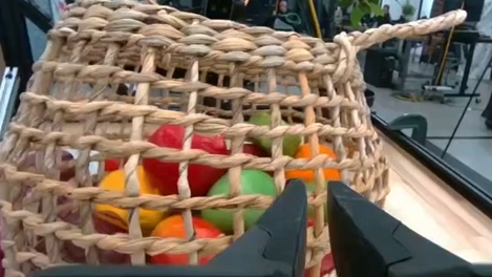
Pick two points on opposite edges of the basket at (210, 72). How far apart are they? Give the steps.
Physical size ≈ 24.8 cm
Opposite edges: (19, 108), (387, 181)
Size in the image = sqrt((387 - 19)^2 + (181 - 108)^2) = 375 px
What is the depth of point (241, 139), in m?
0.18
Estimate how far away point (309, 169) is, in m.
0.20
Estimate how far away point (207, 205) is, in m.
0.17
